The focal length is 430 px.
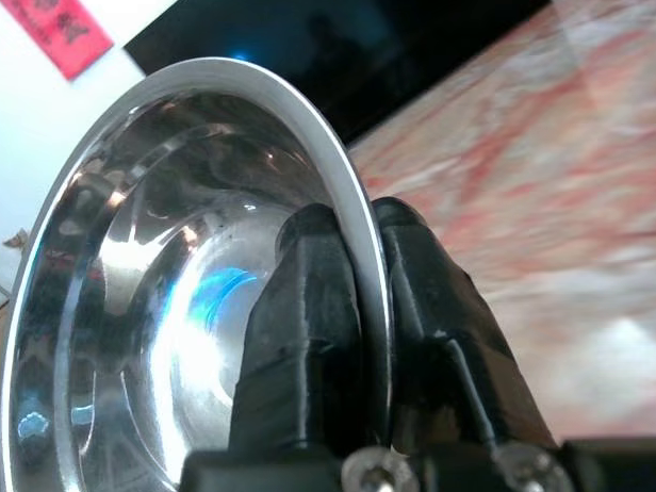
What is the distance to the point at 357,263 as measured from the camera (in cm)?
6.9

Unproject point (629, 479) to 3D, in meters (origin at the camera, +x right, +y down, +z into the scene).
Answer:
(0.037, 0.028, 0.052)

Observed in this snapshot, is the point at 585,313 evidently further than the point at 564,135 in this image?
No

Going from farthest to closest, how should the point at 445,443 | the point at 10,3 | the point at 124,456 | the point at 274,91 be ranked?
the point at 10,3
the point at 124,456
the point at 274,91
the point at 445,443

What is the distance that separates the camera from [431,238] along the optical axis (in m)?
0.07

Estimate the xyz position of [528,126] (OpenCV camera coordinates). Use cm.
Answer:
(22.6, -13.5, 47.8)

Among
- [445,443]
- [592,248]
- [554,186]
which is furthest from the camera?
[554,186]

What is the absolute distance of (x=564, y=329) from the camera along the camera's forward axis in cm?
24.5

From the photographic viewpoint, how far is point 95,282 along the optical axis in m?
0.15

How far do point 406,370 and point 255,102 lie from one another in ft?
0.22

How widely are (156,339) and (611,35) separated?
633 mm

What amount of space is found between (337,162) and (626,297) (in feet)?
0.77

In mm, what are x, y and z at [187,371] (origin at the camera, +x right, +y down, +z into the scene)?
(-48, 43, 148)

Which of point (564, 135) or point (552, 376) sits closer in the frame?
point (552, 376)

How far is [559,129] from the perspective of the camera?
1.438ft

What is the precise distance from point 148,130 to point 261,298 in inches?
3.50

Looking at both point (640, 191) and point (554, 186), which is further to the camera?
point (554, 186)

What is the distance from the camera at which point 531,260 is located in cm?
31.1

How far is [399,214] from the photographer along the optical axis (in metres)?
0.08

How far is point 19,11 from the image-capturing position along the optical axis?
99.9cm

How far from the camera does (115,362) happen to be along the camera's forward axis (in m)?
0.15

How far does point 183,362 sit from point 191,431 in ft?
0.07

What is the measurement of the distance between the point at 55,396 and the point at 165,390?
3.7 cm
